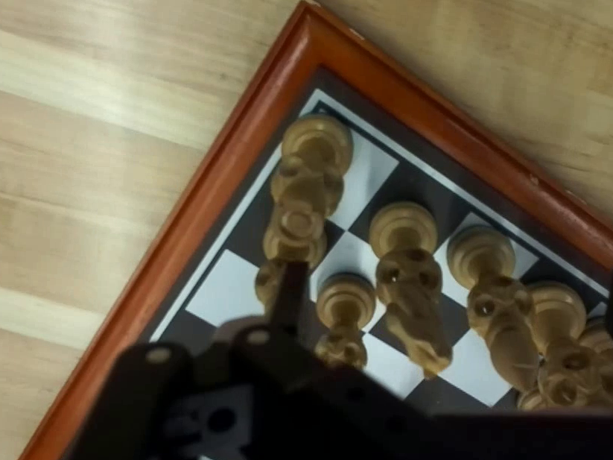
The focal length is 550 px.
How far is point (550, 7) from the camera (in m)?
0.226
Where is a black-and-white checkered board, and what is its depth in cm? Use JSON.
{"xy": [391, 177], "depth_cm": 23.5}
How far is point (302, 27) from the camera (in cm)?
21.7
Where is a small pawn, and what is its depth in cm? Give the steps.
Position in the image: (348, 296)
Edges: (318, 316), (367, 324)
Apparent span = √((367 − 318)² + (324 − 316)²) = 50 px
Real span ≈ 2.3 cm
Distance from the camera = focal length × real span ÷ apparent span = 550 × 2.3 ÷ 50 = 25.3 cm
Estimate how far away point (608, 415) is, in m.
0.094
